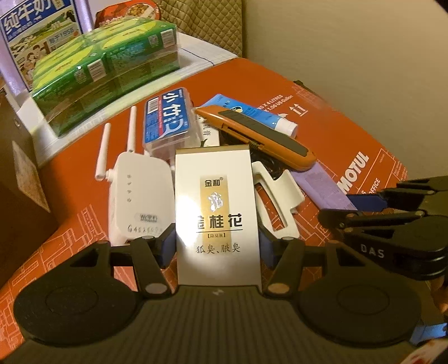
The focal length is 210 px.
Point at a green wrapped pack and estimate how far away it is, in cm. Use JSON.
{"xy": [103, 70], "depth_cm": 25.8}
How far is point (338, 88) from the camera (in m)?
0.693
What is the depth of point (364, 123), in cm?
69.0
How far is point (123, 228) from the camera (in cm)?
14.6
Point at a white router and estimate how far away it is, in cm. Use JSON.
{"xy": [137, 193], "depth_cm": 16.7}
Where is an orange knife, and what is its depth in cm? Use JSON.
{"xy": [257, 137], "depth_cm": 21.5}
